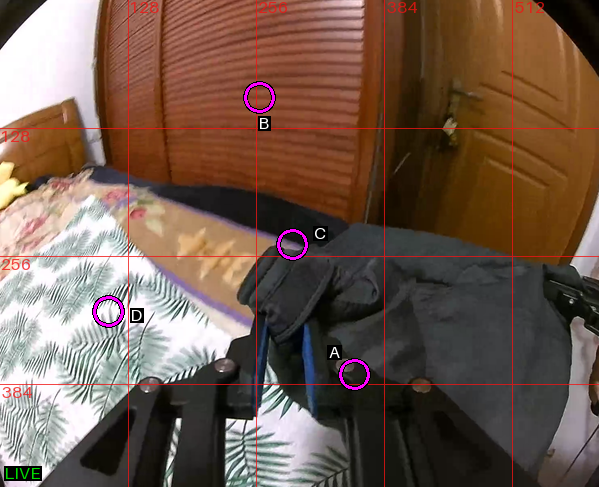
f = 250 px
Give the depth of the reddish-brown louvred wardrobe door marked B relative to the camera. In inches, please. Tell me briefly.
Approximately 19.2 inches.

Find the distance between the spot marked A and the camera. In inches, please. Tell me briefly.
Around 2.8 inches.

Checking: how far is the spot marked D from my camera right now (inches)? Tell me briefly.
Depth: 11.8 inches.

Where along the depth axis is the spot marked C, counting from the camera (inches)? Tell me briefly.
Maybe 16.0 inches.

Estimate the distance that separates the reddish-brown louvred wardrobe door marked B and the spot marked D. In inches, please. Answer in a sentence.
My estimate is 20.6 inches.

